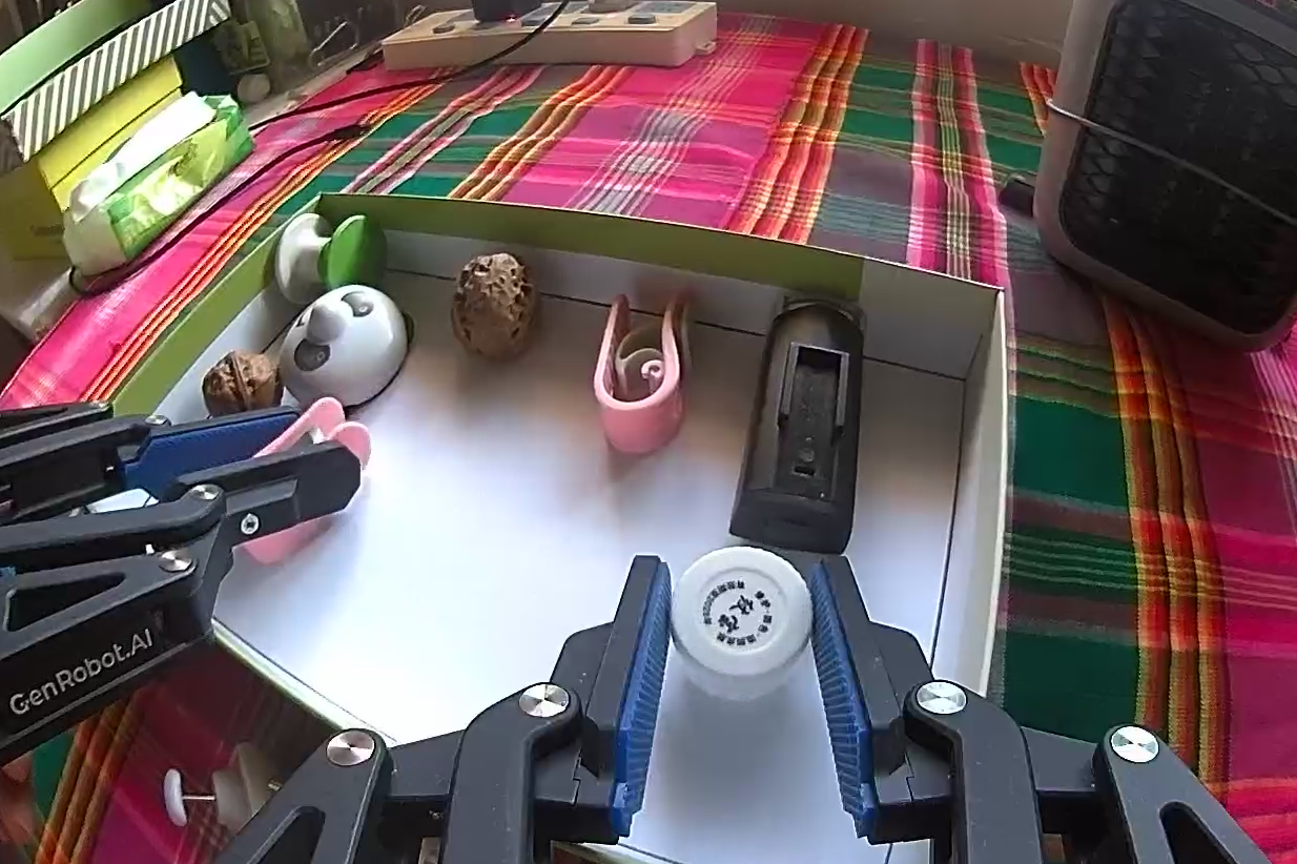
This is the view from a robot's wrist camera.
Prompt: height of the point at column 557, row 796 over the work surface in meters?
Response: 0.055

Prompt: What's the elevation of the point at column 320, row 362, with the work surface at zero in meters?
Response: 0.018

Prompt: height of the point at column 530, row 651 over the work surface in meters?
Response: 0.000

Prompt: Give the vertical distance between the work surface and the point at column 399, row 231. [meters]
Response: 0.022

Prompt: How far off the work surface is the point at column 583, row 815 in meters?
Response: 0.054

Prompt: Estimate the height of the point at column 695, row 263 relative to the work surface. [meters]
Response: 0.025

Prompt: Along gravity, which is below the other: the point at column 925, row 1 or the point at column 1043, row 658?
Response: point at column 1043, row 658

